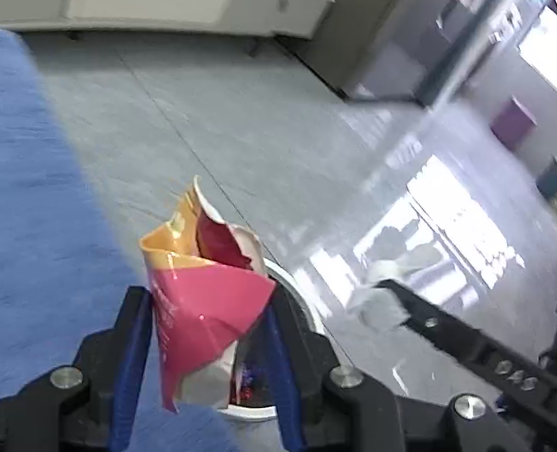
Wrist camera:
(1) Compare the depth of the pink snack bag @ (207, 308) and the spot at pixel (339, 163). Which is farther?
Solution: the spot at pixel (339, 163)
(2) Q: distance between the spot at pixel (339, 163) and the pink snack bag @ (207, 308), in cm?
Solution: 143.9 centimetres
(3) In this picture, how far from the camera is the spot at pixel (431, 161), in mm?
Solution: 2014 millimetres
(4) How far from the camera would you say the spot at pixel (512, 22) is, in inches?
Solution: 112.8 inches
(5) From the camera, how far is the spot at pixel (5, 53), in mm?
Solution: 316 millimetres
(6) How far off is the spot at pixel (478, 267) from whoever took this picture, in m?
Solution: 1.603 metres
